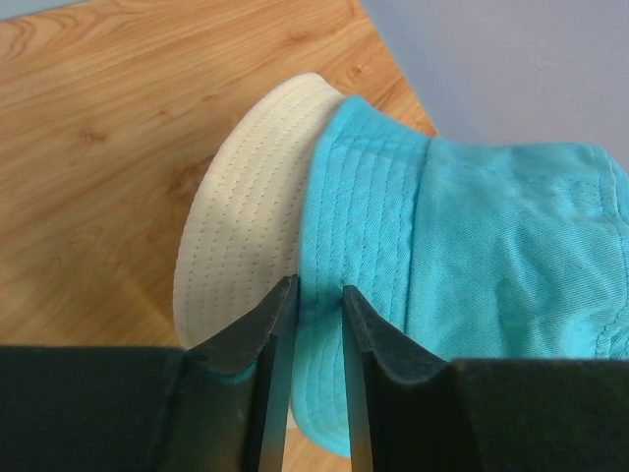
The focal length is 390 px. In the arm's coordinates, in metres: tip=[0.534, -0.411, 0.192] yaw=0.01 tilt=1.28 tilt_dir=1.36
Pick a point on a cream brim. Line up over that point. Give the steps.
Cream brim: at (246, 216)
Spot straight below the gripper: (318, 287)
Error right in the image ≈ -0.026 m
Error up in the image ≈ 0.027 m
Image right, in the arm's axes = (cos(yaw), sin(yaw)) = (cos(0.01), sin(0.01)) = (1.000, 0.010)
Image up, in the arm's axes = (-sin(yaw), cos(yaw)) = (-0.010, 1.000)
Move = error right × image right + error up × image up = -0.026 × (1.000, 0.010) + 0.027 × (-0.010, 1.000) = (-0.026, 0.027) m
New position = tip + move = (0.534, -0.411) + (-0.026, 0.027) = (0.508, -0.384) m
Distance to move = √((-0.026)² + 0.027²) = 0.037 m
Lined up before moving (within 0.02 m)? 0.037 ≥ 0.02, so no
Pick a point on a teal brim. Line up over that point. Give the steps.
Teal brim: at (491, 246)
Spot straight below the gripper: (318, 287)
Error right in the image ≈ 0.046 m
Error up in the image ≈ 0.014 m
Image right, in the arm's axes = (cos(yaw), sin(yaw)) = (cos(0.01), sin(0.01)) = (1.000, 0.010)
Image up, in the arm's axes = (-sin(yaw), cos(yaw)) = (-0.010, 1.000)
Move = error right × image right + error up × image up = 0.046 × (1.000, 0.010) + 0.014 × (-0.010, 1.000) = (0.046, 0.014) m
New position = tip + move = (0.534, -0.411) + (0.046, 0.014) = (0.580, -0.397) m
Distance to move = √(0.046² + 0.014²) = 0.048 m
Lined up before moving (within 0.02 m)? 0.048 ≥ 0.02, so no
